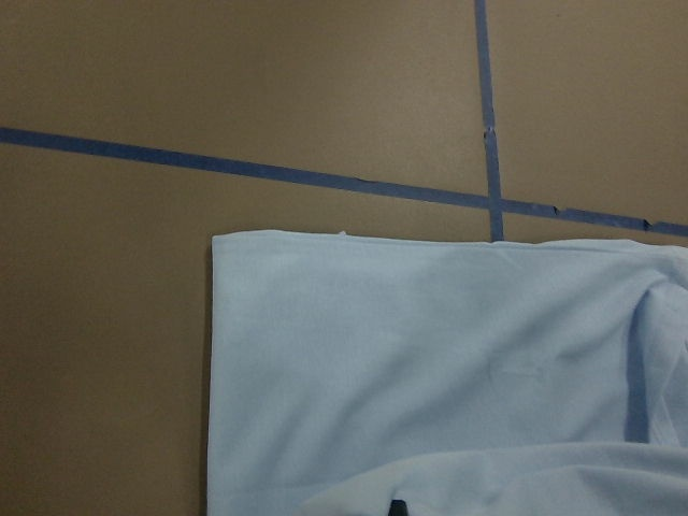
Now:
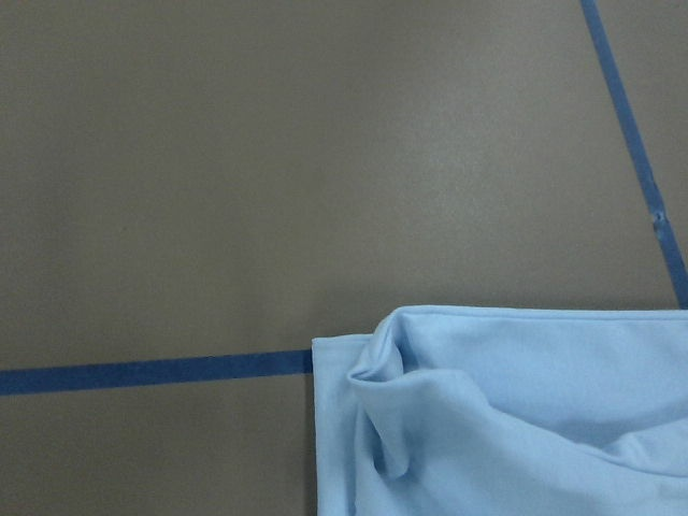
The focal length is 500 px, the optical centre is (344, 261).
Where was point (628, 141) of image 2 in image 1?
[481, 79]
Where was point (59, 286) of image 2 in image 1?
[72, 85]
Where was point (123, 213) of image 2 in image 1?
[122, 49]
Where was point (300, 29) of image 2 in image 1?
out of view
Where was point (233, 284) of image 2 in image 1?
[189, 108]
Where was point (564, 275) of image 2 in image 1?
[413, 150]
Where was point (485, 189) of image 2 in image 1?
[373, 87]
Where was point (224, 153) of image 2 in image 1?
[198, 27]
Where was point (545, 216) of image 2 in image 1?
[410, 112]
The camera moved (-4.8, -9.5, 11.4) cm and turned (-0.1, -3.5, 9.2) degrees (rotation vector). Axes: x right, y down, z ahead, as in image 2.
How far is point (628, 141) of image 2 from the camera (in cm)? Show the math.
Same point in image 1: (481, 79)
Lens distortion: small
Without the rotation = (481, 79) rotated by (0.1, 3.5, -9.2) degrees = (483, 53)
Parallax in x = 483 - 628 = -145 px
Pixels from centre = 483 - 344 = 139 px
Depth = (focal length * move right - pixels from centre * move ahead) / parallax = (500 * (-4.8) - 139 * 11.4) / (-145) = (-2400 - 1584.6) / (-145) = -3984.6 / (-145) = 27.5 cm
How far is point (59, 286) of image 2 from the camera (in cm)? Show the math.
Same point in image 1: (72, 85)
Lens distortion: small
Without the rotation = (72, 85) rotated by (0.1, 3.5, -9.2) degrees = (87, 132)
Parallax in y = 132 - 286 = -154 px
Pixels from centre = 132 - 261 = -129 px
Depth = (focal length * move down - pixels from centre * move ahead) / parallax = (500 * (-9.5) - (-129) * 11.4) / (-154) = (-4750 - (-1470.6)) / (-154) = -3279.4 / (-154) = 21.3 cm
